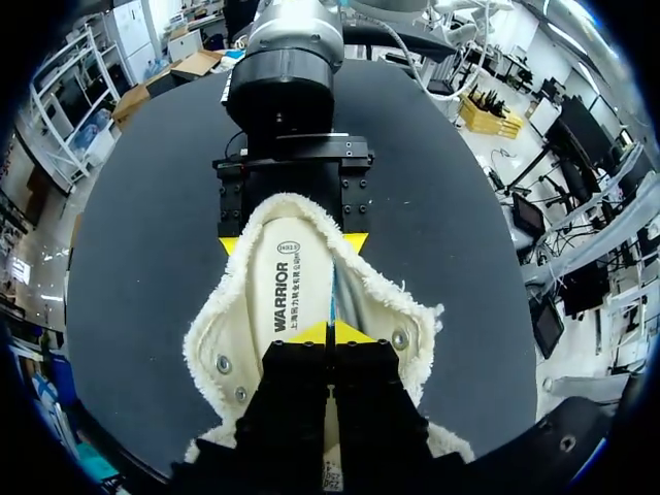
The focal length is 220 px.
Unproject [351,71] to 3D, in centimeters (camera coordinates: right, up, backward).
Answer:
(3.9, 34.8, -34.5)

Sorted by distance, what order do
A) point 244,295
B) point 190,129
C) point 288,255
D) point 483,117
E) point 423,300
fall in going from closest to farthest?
point 244,295
point 288,255
point 423,300
point 190,129
point 483,117

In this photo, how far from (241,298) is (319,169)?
0.542ft

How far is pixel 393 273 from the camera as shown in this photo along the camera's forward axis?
0.616ft

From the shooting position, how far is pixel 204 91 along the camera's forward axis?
1.030 ft

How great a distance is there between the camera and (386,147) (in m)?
0.250

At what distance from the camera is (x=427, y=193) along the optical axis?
22.6 centimetres

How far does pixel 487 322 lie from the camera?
6.77 inches

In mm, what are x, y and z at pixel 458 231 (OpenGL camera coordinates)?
(138, 11, -210)

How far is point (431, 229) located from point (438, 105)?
165.8 centimetres

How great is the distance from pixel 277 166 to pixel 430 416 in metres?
0.258

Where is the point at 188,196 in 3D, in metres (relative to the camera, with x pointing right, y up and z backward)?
(-0.165, 0.052, -0.207)

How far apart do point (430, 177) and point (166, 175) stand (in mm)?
340

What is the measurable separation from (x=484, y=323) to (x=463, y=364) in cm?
4.8

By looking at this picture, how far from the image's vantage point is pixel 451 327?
0.170 metres

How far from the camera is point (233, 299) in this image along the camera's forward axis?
10.1 cm

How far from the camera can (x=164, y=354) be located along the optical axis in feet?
0.462

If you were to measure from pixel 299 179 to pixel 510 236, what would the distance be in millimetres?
276

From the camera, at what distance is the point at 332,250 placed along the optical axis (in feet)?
0.486

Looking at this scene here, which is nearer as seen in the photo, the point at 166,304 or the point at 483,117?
the point at 166,304

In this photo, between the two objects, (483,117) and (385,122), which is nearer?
(385,122)

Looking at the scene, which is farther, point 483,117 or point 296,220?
point 483,117

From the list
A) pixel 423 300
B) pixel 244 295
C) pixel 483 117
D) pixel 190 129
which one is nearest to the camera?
pixel 244 295
